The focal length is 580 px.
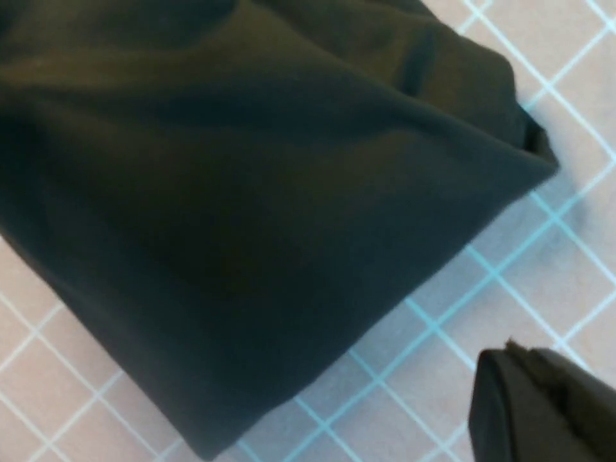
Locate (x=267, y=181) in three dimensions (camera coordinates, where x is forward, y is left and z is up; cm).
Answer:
(28.1, 1.9, 2.4)

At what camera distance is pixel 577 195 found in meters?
0.290

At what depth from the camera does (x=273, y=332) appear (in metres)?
0.288

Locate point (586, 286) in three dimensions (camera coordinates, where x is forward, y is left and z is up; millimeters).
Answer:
(291, -138, -28)

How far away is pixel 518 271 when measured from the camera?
0.294 meters

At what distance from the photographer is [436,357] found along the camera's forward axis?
0.987 ft

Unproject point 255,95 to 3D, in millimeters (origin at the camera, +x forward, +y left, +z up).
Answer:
(273, 24, 63)

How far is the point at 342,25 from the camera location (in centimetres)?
27.7

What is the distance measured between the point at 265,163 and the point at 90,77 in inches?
3.66

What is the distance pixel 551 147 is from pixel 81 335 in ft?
0.861

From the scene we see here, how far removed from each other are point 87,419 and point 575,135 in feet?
0.966

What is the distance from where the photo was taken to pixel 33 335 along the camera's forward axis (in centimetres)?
31.6

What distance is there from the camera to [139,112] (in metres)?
0.280

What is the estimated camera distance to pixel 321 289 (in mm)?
283

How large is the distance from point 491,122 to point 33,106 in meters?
0.217

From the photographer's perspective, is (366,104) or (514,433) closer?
(514,433)

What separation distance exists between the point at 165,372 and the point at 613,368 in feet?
0.741

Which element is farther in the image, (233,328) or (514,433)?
(233,328)

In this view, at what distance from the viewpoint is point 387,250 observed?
27.9 cm

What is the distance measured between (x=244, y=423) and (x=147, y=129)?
0.508ft

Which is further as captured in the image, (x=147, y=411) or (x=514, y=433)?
(x=147, y=411)
